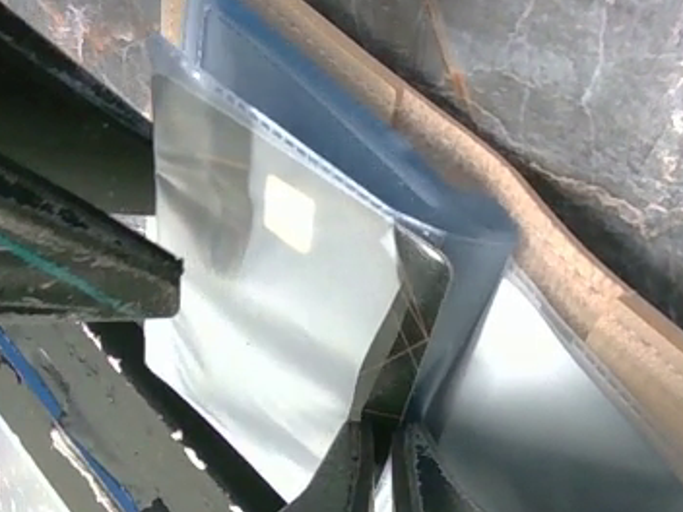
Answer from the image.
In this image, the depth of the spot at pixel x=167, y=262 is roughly 13.2 centimetres.
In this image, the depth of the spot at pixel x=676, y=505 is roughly 10.3 centimetres.
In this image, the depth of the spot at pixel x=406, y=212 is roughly 11.1 centimetres.
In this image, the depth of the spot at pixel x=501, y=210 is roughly 11.2 centimetres.
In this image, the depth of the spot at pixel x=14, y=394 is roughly 33.8 centimetres.
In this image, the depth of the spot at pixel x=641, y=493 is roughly 10.6 centimetres.
